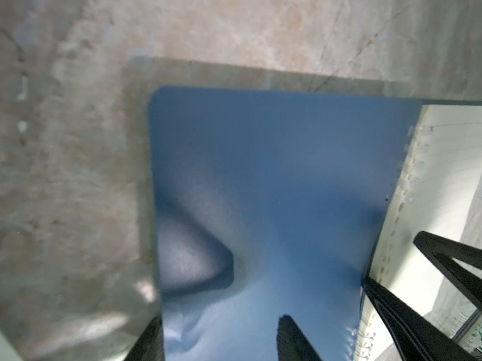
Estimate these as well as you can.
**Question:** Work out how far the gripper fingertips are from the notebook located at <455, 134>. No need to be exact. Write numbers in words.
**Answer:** twenty centimetres

